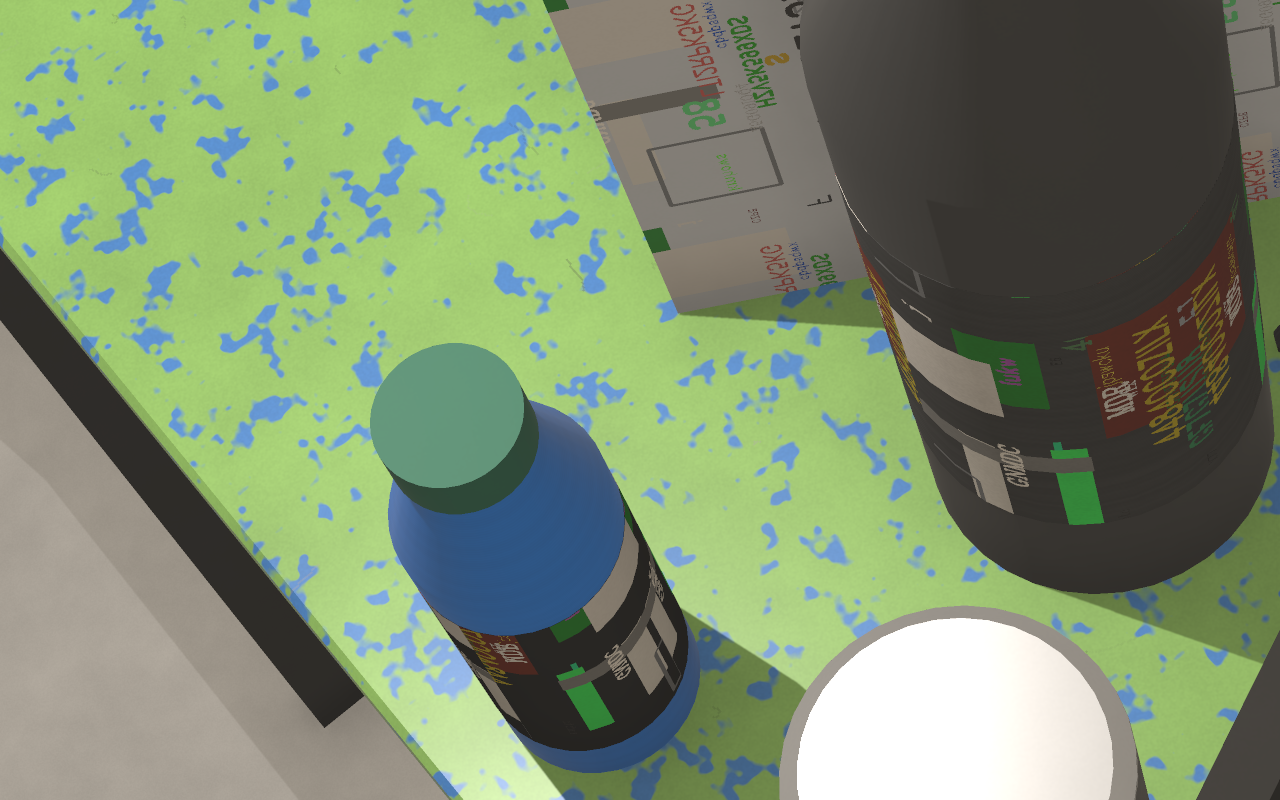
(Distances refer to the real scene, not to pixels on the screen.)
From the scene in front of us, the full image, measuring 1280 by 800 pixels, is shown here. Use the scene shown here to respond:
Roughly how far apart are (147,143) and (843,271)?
7.00 inches

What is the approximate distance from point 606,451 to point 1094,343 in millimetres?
179

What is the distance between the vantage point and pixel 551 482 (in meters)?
0.763

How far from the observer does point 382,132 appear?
942 mm

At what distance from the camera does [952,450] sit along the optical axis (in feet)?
2.675

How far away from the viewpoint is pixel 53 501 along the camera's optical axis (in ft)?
5.813

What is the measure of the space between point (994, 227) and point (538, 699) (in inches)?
6.90

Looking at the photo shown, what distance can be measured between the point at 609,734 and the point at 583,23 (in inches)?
6.21

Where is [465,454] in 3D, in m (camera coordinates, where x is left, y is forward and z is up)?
(0.033, 0.742, -0.010)

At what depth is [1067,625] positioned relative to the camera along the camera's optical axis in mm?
858

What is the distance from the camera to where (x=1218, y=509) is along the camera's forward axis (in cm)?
84.1

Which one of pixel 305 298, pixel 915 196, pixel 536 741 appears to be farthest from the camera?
pixel 305 298

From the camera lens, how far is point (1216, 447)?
81.4 centimetres

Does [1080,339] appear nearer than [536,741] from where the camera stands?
Yes

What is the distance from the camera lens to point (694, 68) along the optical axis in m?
0.808

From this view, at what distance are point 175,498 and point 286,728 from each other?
9.54 inches

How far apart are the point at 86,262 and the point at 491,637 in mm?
201

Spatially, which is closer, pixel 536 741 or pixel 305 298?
pixel 536 741

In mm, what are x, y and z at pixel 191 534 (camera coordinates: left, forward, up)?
(172, 1513, -52)

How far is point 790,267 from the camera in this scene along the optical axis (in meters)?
0.892

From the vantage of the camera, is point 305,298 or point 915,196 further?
point 305,298

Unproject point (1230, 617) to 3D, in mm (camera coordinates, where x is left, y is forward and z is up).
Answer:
(-127, 851, -47)

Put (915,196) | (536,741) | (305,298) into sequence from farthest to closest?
1. (305,298)
2. (536,741)
3. (915,196)
